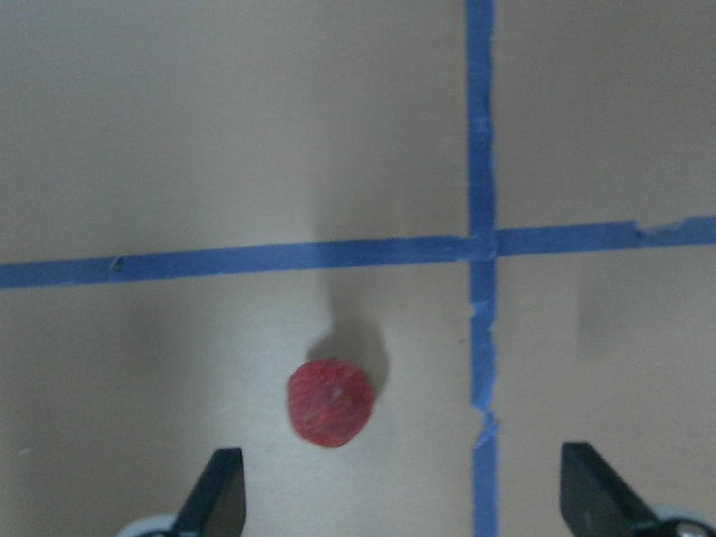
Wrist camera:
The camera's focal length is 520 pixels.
Q: From the camera, how far is the spot at (54, 244)? Measure in millimetres. A rough figure will do.
A: Around 199 millimeters
Q: How far is the spot at (229, 328) from me, looking through this camera? Measure in millimetres. A rough figure will do.
A: Around 198 millimeters
Q: Is the gap between the camera and the spot at (678, 194) smaller than 400 millimeters?
A: Yes
Q: Distance of the spot at (539, 269) from the lens? Measure in millimetres. A rough figure will do.
A: Around 187 millimeters
Q: How far are the spot at (653, 48) and the spot at (54, 244) from each other? Measure in millimetres. A rough figure will do.
A: Around 227 millimeters
Q: Any idea how far the spot at (303, 107) is from the spot at (229, 328)? Measure in millimetres. A rough figure will do.
A: Around 86 millimeters
Q: I'd like the distance from the camera to the spot at (624, 397). Measure in millimetres. A rough figure will do.
A: Around 191 millimeters
Q: Distance of the spot at (653, 48) from the lens? Measure in millimetres. A rough figure will do.
A: Around 175 millimeters
